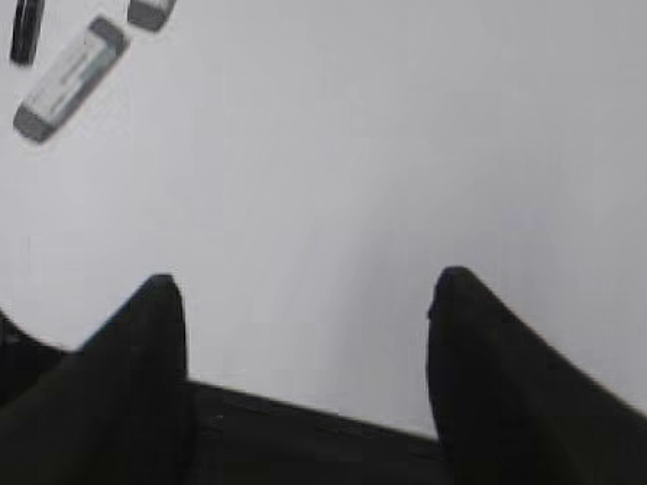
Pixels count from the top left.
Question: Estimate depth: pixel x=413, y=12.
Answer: 32.5 centimeters

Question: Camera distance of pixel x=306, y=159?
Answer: 31.9 centimeters

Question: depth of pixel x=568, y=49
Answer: 33.5 centimeters

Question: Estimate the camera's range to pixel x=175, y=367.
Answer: 11.3 centimeters

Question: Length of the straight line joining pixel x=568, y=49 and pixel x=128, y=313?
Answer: 29.2 centimeters

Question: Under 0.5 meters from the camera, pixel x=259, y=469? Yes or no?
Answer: yes

